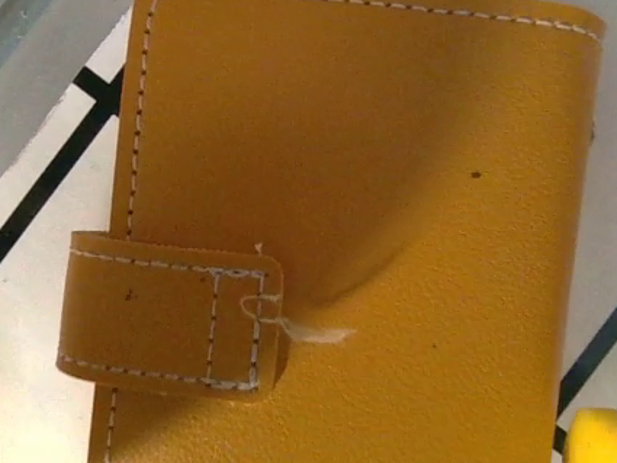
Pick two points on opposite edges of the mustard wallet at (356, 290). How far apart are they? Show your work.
Physical span ≈ 7.3 cm
Endpoints: (69, 260), (565, 312)
Span in pixels = √((565 − 69)² + (312 − 260)²) = 499 px
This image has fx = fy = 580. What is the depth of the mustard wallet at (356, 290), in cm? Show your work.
Distance from the camera = focal length × physical span / span in pixels = 580 × 7.3 / 499 = 8.5 cm
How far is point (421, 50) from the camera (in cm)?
8.4
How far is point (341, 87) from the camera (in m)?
0.085
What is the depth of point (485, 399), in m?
0.085
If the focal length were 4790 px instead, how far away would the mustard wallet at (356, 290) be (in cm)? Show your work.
Distance from the camera = focal length × physical span / span in pixels = 4790 × 7.3 / 499 = 70.1 cm
